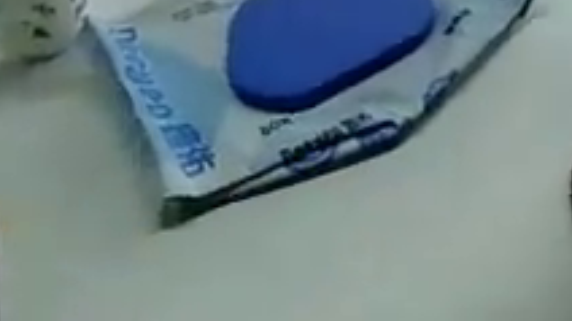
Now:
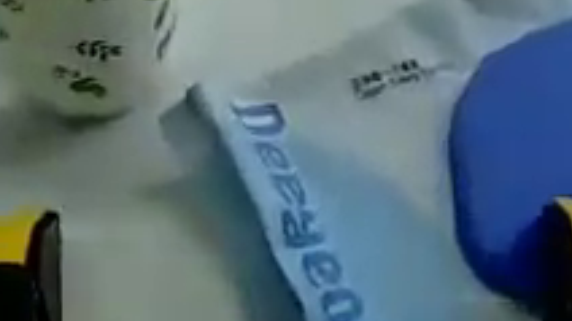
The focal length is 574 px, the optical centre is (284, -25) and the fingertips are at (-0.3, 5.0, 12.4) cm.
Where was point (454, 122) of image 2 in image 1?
[230, 29]
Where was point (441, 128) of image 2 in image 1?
[224, 32]
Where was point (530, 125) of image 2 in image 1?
[278, 26]
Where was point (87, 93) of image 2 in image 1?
[40, 37]
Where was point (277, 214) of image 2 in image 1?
[126, 68]
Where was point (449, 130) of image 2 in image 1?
[228, 33]
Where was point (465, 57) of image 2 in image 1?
out of view
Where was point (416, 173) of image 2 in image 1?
[209, 54]
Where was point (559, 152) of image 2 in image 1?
[297, 38]
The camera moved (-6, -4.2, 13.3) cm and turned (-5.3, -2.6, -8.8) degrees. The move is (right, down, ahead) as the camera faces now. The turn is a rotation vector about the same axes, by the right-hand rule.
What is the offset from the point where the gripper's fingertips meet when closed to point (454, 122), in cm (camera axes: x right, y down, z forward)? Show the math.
In image 1: (230, 29)
Lens distortion: significant, but it mostly cancels in the depth
Without the rotation = (230, 29) rotated by (5.3, 2.6, 8.8) degrees = (253, -31)
Parallax in x = 253 - 454 = -201 px
Pixels from centre = 253 - 284 = -31 px
Depth = (focal length * move right - pixels from centre * move ahead) / parallax = (574 * (-6) - (-31) * 13.3) / (-201) = (-3444 - (-412.3)) / (-201) = -3031.7 / (-201) = 15.1 cm
Right of the camera ~ 4.7 cm
Down from the camera ~ 4.1 cm
Offset = (right, down, depth) - fingertips = (4.7, 4.1, 15.1) - (-0.3, 5.0, 12.4) = (5.0, -0.9, 2.7) cm
Would closing now pinch that exact spot? no
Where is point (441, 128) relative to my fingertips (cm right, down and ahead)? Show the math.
In image 1: (224, 32)
Lens distortion: small
Without the rotation = (224, 32) rotated by (5.3, 2.6, 8.8) degrees = (246, -29)
Parallax in x = 246 - 441 = -195 px
Pixels from centre = 246 - 284 = -38 px
Depth = (focal length * move right - pixels from centre * move ahead) / parallax = (574 * (-6) - (-38) * 13.3) / (-195) = (-3444 - (-505.4)) / (-195) = -2938.6 / (-195) = 15.1 cm
Right of the camera ~ 4.4 cm
Down from the camera ~ 4.2 cm
Offset = (right, down, depth) - fingertips = (4.4, 4.2, 15.1) - (-0.3, 5.0, 12.4) = (4.7, -0.8, 2.7) cm
Would closing now pinch that exact spot? no
